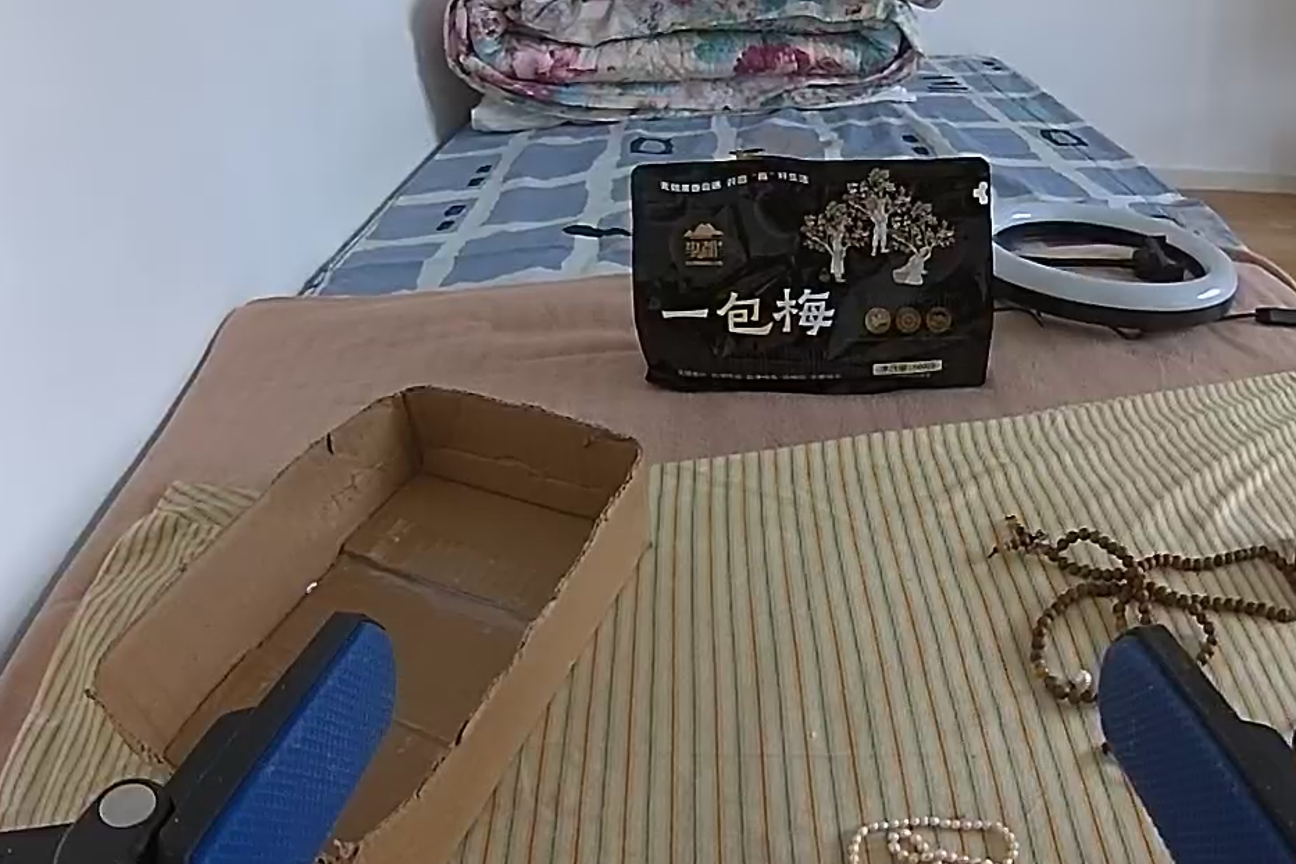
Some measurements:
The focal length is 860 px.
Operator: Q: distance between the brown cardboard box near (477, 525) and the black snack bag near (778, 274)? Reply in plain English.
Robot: They're about 24.9 centimeters apart.
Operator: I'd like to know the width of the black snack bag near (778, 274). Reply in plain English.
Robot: It's about 15.2 centimeters across.
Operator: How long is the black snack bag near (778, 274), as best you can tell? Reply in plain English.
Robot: Maybe 23.4 centimeters.
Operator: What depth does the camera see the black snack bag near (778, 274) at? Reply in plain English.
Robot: Roughly 55.7 centimeters from the viewpoint.
